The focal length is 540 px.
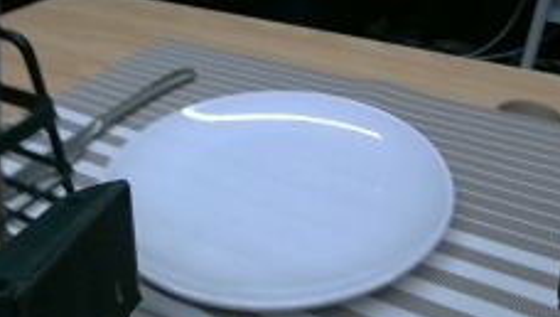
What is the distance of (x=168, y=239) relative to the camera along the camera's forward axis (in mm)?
287

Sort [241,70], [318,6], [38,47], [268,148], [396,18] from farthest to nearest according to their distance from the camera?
[396,18]
[318,6]
[38,47]
[241,70]
[268,148]

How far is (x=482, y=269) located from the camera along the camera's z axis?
10.59 inches

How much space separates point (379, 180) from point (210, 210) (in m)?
0.104

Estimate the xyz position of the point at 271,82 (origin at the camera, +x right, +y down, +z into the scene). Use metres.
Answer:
(-0.007, -0.064, 0.451)

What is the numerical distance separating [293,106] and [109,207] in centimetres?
31.2

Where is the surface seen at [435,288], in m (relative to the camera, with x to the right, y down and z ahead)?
(0.077, 0.064, 0.260)

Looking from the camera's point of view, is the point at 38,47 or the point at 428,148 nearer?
the point at 428,148

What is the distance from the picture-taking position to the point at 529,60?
1.679m

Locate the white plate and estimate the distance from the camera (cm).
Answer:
[286,195], 31.8 cm

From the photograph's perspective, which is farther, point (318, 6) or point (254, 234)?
point (318, 6)

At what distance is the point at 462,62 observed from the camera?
479 mm

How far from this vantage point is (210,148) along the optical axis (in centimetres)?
35.9

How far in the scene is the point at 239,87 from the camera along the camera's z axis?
1.465 ft

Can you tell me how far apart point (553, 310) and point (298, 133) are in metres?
0.194

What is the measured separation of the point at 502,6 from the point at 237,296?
1.931 metres

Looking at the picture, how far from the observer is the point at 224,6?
1.607 metres

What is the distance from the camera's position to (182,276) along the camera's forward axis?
0.259 metres
